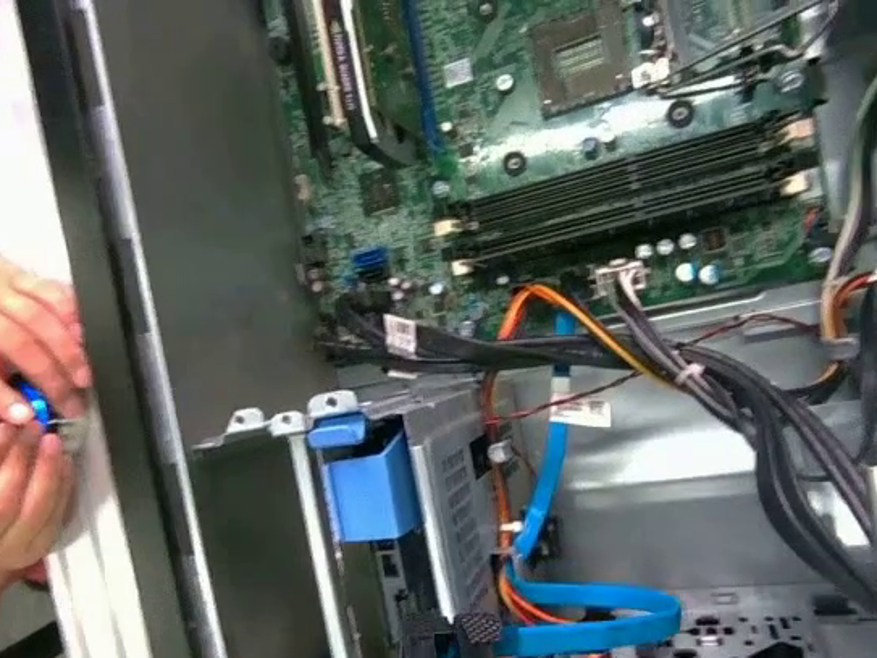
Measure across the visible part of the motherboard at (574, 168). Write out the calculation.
Real size ≈ 24.9 cm
Edge pixels: (294, 168), (816, 168)
Size in the image = 816 − 294 = 522 px
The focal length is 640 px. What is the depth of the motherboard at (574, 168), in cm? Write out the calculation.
Depth = focal length × real size ÷ size in the image = 640 × 24.9 ÷ 522 = 30.5 cm
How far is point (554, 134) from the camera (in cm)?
30.1
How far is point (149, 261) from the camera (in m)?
0.22
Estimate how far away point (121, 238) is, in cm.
21.3
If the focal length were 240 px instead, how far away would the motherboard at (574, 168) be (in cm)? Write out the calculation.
Depth = focal length × real size ÷ size in the image = 240 × 24.9 ÷ 522 = 11.4 cm
